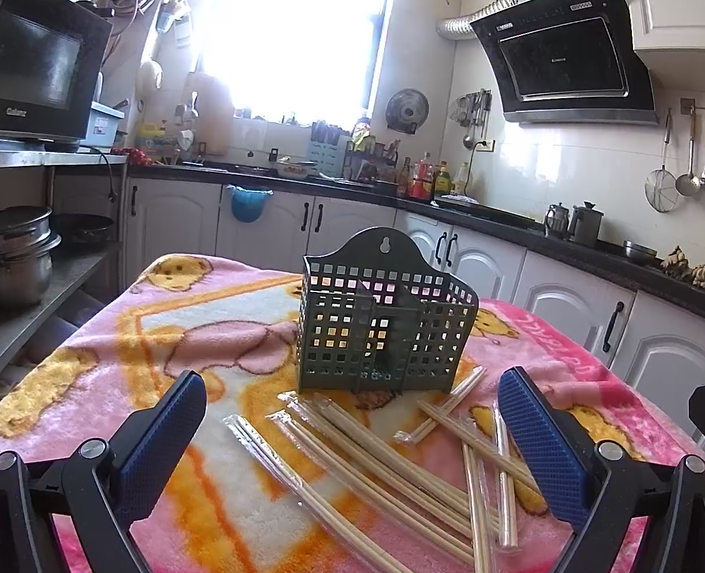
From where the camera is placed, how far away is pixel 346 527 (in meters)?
0.194

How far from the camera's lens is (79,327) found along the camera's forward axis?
0.830 m

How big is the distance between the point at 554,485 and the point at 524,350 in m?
0.534

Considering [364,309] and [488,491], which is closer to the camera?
[488,491]

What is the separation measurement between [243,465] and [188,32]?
2181 mm

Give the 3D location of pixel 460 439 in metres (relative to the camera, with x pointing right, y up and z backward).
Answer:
(0.103, -0.145, -0.307)

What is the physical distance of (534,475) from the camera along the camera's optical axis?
0.079 meters

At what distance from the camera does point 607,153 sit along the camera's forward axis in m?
1.166

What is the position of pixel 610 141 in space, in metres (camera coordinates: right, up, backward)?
(1.106, 0.611, -1.143)

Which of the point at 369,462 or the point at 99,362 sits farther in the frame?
the point at 99,362

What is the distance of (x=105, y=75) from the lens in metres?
1.188

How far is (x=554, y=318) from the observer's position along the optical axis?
0.882m

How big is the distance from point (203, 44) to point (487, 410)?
2.286m

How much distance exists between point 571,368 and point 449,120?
7.044 feet

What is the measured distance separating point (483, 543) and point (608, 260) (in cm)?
78.7

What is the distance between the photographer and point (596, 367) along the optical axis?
1.572 feet

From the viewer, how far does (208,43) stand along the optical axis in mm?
1655

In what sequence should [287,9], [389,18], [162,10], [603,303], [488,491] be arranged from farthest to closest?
[389,18] → [287,9] → [162,10] → [603,303] → [488,491]

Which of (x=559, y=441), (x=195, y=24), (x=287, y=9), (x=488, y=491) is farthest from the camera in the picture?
(x=287, y=9)

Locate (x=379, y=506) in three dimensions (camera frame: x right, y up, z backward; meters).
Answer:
(0.019, -0.155, -0.218)

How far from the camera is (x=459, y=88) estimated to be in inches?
82.43

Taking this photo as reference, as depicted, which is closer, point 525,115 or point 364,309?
point 364,309

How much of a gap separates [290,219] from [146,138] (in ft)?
3.129
